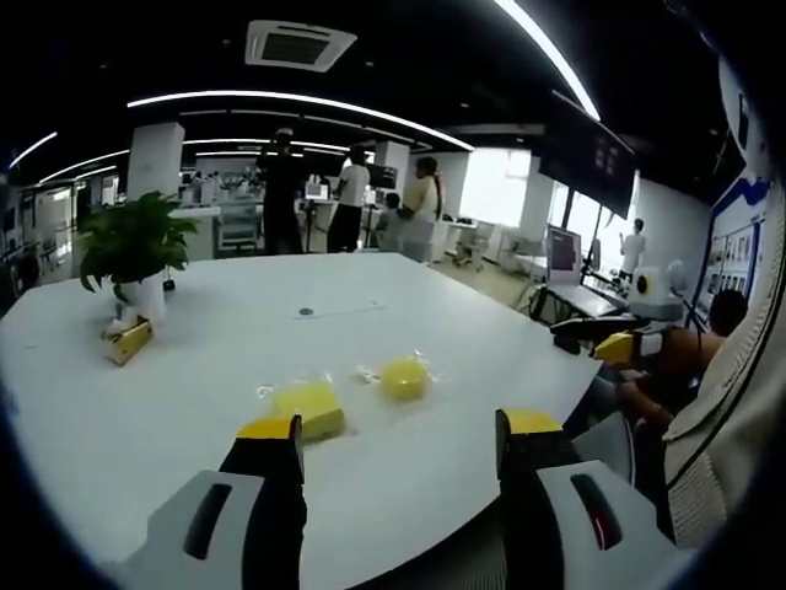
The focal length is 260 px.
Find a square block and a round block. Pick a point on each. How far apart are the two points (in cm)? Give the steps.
Square block: at (308, 403), depth ≈ 33.4 cm
Round block: at (404, 377), depth ≈ 43.6 cm
Gap in the image plane ≈ 13.9 cm
Depth gap = 43.6 - 33.4 = 10.2 cm
Total distance = √(gap in the image plane² + depth gap²) = √(13.9² + 10.2²) = 17.2 cm
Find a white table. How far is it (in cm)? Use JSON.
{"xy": [184, 370], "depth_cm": 35.9}
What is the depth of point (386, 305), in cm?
79.2
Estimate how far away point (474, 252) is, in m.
4.797
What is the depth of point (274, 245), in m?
2.821
